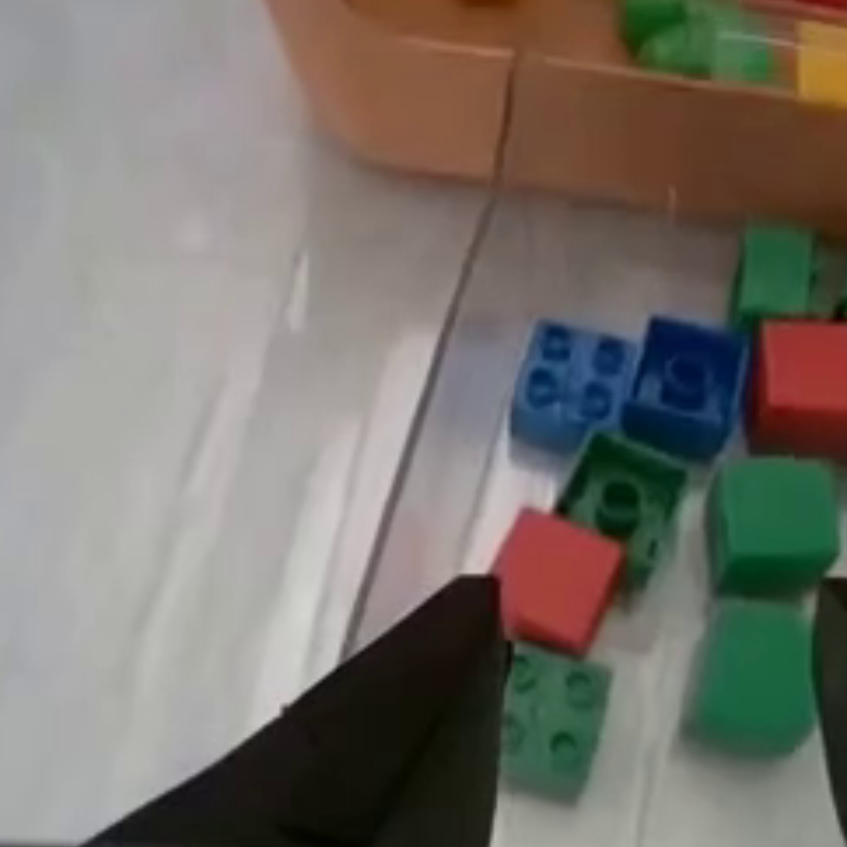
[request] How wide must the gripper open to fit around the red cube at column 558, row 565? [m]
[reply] 0.031
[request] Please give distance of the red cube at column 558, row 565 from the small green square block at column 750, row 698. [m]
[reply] 0.060
